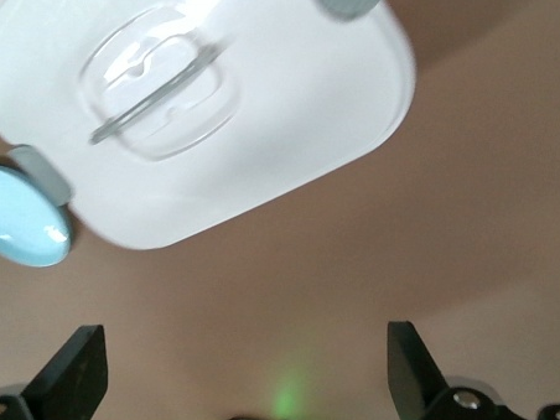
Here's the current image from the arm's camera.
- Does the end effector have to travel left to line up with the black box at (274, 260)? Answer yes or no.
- I'd need a view that shows the black box, and this one doesn't.
